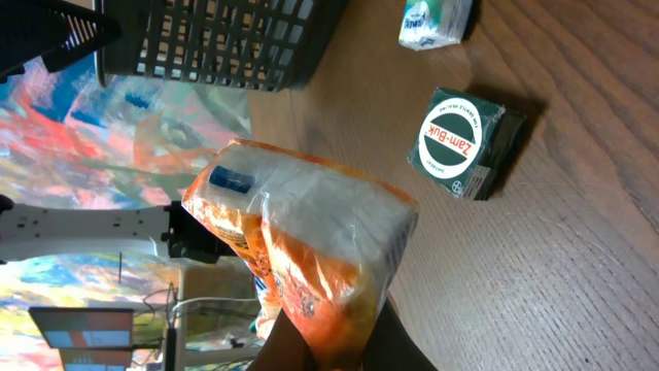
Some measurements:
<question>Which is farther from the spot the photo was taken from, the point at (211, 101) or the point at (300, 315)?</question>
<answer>The point at (211, 101), I'd say.</answer>
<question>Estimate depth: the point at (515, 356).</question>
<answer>It's 7.8 inches away.</answer>
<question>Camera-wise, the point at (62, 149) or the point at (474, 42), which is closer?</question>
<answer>The point at (474, 42) is closest.</answer>
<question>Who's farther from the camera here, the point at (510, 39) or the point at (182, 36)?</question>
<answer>the point at (182, 36)</answer>
